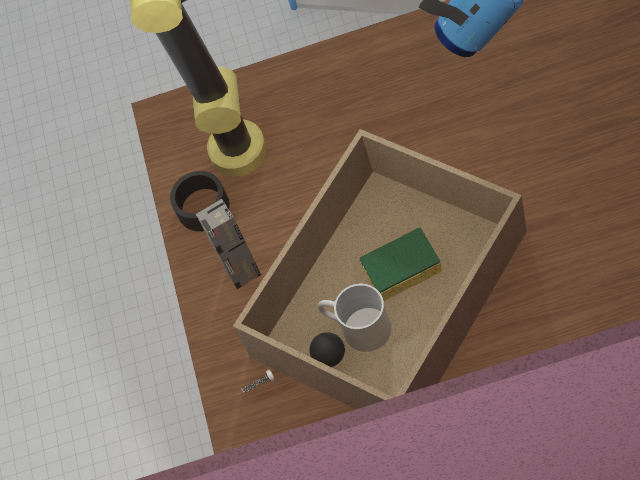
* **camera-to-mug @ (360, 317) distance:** 249 centimetres
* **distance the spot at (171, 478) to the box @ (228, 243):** 72 centimetres
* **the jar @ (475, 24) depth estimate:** 238 centimetres
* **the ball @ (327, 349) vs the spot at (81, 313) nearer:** The ball @ (327, 349)
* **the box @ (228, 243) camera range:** 245 centimetres
